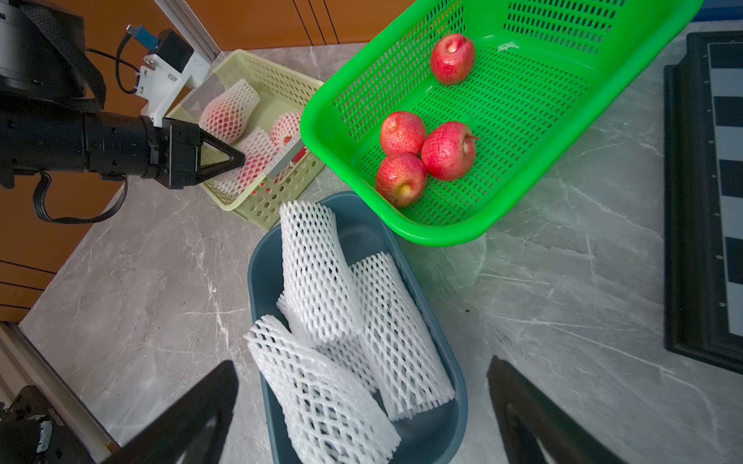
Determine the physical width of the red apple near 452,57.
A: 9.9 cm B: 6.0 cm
B
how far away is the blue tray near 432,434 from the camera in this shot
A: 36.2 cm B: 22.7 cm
B
